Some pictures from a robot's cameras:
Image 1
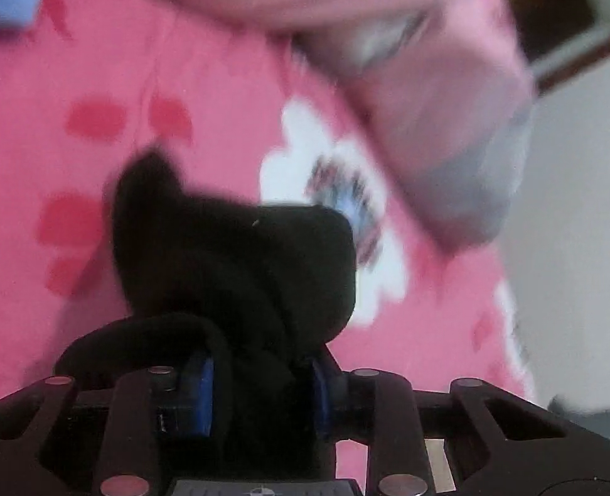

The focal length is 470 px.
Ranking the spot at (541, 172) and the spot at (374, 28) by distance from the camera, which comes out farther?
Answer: spot at (541, 172)
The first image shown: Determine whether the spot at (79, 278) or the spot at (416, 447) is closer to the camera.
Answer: spot at (416, 447)
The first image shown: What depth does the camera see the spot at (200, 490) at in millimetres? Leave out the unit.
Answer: 60
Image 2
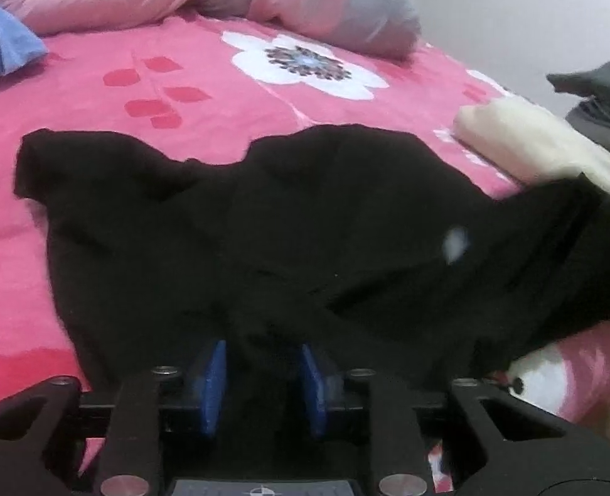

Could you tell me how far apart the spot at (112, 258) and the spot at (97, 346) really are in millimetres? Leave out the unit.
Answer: 55
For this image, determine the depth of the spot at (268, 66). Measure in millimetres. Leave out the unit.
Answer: 588
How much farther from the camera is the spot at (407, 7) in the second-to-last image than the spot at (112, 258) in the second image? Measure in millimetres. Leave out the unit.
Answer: 292
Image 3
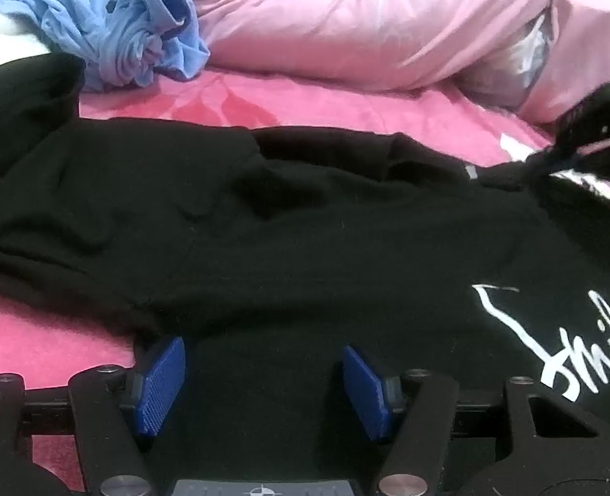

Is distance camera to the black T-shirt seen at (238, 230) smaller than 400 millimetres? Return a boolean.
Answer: true
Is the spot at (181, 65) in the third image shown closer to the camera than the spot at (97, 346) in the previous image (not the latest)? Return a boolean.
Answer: false
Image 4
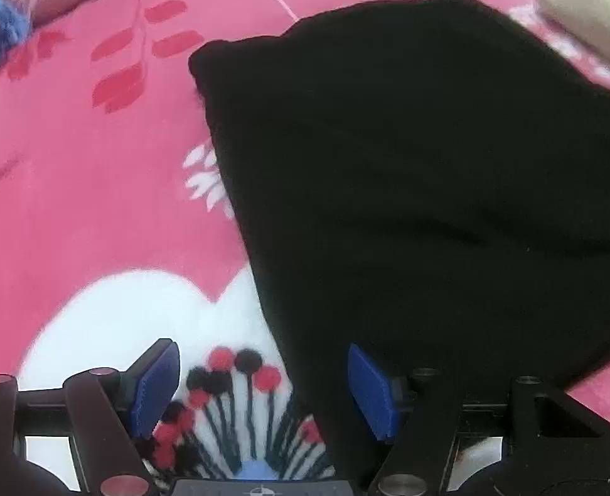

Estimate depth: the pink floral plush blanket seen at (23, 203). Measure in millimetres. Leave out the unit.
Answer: 261
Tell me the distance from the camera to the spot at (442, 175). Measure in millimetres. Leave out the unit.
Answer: 196
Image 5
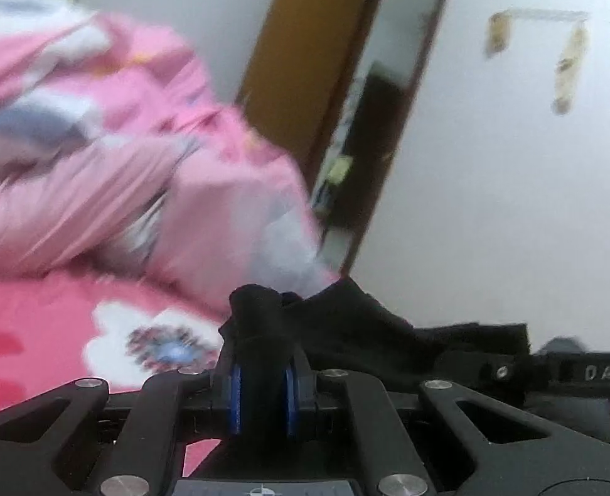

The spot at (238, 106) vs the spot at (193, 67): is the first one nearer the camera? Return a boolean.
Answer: false
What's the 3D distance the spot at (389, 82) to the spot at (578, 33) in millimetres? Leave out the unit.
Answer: 1363
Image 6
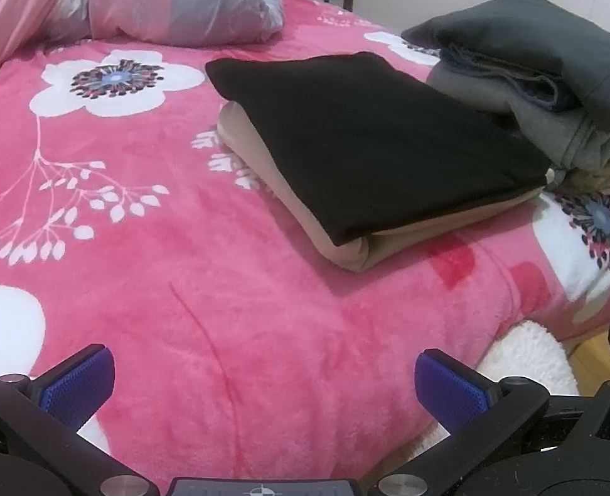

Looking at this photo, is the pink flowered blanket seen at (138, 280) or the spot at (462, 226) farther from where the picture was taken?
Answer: spot at (462, 226)
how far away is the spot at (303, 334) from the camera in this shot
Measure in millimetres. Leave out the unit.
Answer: 277
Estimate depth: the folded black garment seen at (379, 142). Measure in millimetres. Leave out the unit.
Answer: 353
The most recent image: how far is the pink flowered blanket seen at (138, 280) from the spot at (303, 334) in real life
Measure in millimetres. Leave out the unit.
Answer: 116
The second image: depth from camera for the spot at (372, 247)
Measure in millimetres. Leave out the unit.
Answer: 244
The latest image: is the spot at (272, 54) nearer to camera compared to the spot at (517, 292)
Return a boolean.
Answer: false
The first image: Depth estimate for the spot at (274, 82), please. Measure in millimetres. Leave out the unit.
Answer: 497
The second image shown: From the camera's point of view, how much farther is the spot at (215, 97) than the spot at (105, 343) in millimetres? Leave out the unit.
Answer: 291
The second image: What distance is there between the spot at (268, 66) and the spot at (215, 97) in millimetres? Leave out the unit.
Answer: 152
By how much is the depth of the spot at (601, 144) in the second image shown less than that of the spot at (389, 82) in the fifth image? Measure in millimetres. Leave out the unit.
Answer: 2133
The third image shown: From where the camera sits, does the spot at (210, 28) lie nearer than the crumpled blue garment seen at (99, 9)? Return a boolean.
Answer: false
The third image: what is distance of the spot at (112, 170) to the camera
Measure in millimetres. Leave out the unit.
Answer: 185
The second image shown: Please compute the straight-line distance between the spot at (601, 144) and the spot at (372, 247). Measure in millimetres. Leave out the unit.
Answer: 540
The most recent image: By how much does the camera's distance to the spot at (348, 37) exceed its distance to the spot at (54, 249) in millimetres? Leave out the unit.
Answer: 522
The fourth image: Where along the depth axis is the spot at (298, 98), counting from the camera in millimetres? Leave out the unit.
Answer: 239
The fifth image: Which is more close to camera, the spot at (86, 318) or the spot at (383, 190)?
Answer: spot at (86, 318)
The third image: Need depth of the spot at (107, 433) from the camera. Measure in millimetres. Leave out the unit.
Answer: 75
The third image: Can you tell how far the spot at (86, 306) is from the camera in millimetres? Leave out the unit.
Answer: 143
